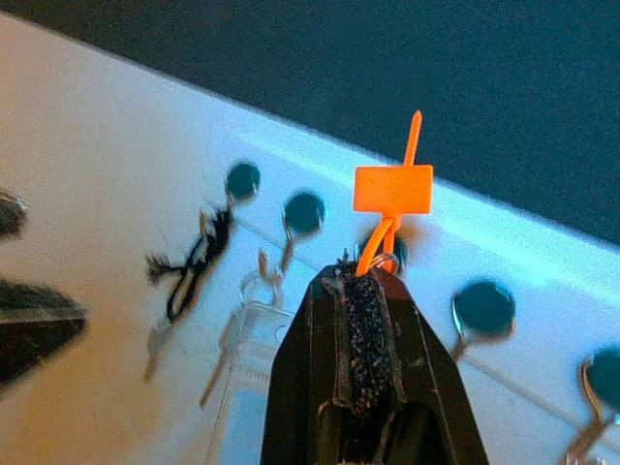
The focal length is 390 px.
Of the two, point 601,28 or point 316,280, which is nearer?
point 316,280

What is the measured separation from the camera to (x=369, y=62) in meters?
0.191

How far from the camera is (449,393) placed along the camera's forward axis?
6.7 cm

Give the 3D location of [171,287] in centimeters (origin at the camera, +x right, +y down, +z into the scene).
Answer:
(-7.2, 3.1, 20.4)

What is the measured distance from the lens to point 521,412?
127 mm

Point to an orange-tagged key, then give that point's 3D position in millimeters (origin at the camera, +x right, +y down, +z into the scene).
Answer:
(392, 191), at (22, -10, 106)

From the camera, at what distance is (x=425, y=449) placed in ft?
0.208

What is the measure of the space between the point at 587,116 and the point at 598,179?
0.025 meters

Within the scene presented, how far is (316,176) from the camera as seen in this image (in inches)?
7.11

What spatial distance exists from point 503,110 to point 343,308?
0.122 m

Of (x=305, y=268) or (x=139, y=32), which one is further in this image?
(x=139, y=32)

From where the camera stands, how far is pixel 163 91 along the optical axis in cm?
25.6

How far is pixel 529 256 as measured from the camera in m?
0.138

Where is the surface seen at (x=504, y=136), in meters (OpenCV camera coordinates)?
(0.077, -0.036, 0.155)

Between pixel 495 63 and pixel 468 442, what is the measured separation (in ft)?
0.507

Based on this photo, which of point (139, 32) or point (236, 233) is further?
point (139, 32)

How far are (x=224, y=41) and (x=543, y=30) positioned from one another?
0.175m

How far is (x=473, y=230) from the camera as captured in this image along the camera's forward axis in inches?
5.75
